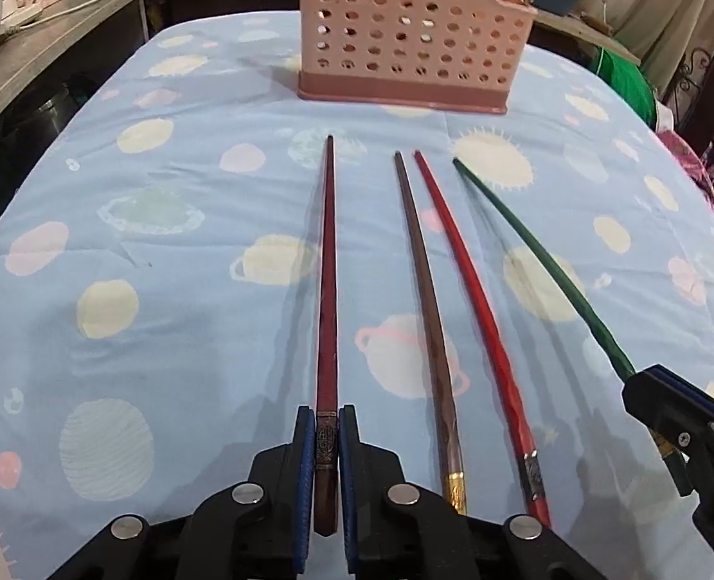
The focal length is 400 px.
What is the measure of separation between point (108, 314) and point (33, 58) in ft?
0.95

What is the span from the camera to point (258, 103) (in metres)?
0.28

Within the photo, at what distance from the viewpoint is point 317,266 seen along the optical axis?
7.57 inches

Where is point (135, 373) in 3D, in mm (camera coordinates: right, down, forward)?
(-96, 35, 149)

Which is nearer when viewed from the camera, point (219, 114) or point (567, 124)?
point (219, 114)

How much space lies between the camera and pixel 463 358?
0.17 m

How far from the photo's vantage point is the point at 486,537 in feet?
0.21

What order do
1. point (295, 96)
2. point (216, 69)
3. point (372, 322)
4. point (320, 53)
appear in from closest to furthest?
point (372, 322), point (320, 53), point (295, 96), point (216, 69)

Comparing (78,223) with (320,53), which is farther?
(320,53)

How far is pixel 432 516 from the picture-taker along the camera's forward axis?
0.213 ft

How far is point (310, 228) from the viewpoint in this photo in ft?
0.68

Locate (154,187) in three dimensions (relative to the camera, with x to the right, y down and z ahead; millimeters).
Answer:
(-123, -65, 215)

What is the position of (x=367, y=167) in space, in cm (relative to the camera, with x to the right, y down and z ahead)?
(0.8, -7.8, 24.2)

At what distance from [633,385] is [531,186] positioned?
167 mm

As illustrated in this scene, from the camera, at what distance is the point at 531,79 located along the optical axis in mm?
388

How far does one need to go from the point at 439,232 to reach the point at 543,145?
160mm

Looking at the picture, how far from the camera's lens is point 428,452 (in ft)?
0.48

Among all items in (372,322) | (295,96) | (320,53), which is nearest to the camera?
(372,322)

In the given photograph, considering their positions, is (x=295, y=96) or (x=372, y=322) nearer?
(x=372, y=322)

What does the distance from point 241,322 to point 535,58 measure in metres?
0.55

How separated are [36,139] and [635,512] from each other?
2.425ft

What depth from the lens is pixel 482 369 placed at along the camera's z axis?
0.17m

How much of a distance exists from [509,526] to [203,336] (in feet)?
0.47
